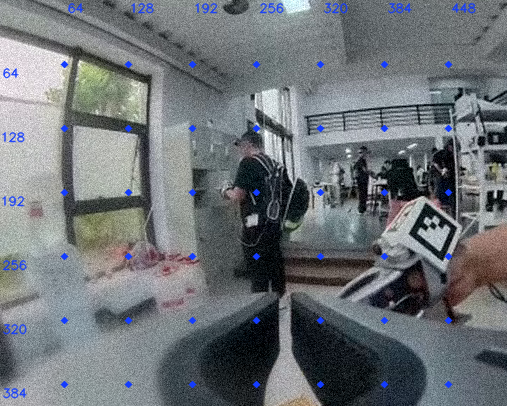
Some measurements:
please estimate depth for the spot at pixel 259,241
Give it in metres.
1.78

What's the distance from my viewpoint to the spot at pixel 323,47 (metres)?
2.25

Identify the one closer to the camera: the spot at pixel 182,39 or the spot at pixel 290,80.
spot at pixel 182,39

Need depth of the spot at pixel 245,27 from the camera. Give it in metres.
1.94

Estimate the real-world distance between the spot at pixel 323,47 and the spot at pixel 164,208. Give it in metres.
2.82

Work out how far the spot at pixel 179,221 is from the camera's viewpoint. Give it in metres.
2.27

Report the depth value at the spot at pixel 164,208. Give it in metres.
2.38

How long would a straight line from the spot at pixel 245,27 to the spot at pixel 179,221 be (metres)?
2.28

